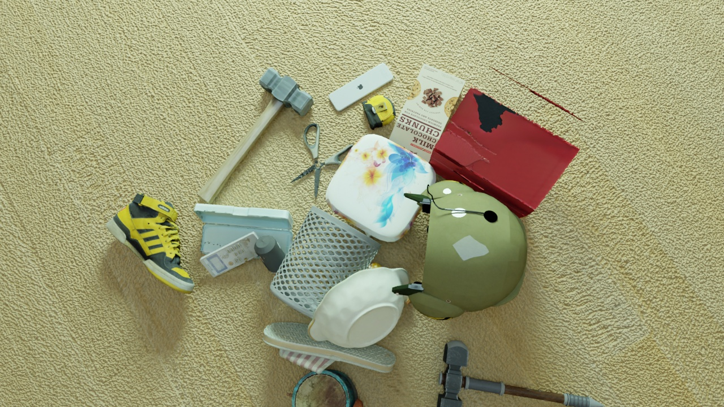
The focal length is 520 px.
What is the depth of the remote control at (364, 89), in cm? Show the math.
Edge pixels: (332, 104), (389, 70)
Physical size across the line of sight ~ 14.7 cm
Size in the image = sqrt((389 - 332)**2 + (104 - 70)**2) = 66 px
Depth = focal length * physical size / size in the image = 520 * 14.7 / 66 = 115.8 cm
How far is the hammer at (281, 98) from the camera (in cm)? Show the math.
Edge pixels: (295, 80), (201, 200)
Physical size across the line of sight ~ 32.9 cm
Size in the image = sqrt((295 - 201)**2 + (200 - 80)**2) = 152 px
Depth = focal length * physical size / size in the image = 520 * 32.9 / 152 = 112.6 cm
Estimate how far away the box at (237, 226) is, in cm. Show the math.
Edge pixels: (202, 229), (292, 227)
Physical size across the line of sight ~ 18.7 cm
Size in the image = sqrt((292 - 202)**2 + (229 - 227)**2) = 90 px
Depth = focal length * physical size / size in the image = 520 * 18.7 / 90 = 108.0 cm
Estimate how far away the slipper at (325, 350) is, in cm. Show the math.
Edge pixels: (263, 330), (396, 360)
Physical size across the line of sight ~ 26.5 cm
Size in the image = sqrt((396 - 263)**2 + (360 - 330)**2) = 136 px
Depth = focal length * physical size / size in the image = 520 * 26.5 / 136 = 101.3 cm
